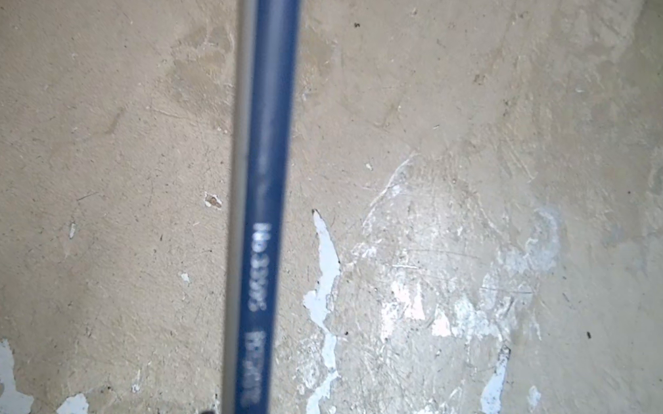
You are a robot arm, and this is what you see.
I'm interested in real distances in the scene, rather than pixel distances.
range point x=53, y=207 to point x=562, y=372: 26.5 centimetres.
point x=90, y=220 to point x=19, y=219 dist: 3.4 centimetres.
measured depth of point x=562, y=372: 25.5 centimetres.
depth order point x=382, y=16 vs point x=90, y=220 - farther: Point x=382, y=16.
point x=53, y=207 depth (from camera): 19.4 centimetres.
farther from camera (point x=405, y=115 vs point x=19, y=219): Point x=405, y=115.
point x=645, y=177 camera depth: 28.9 centimetres.
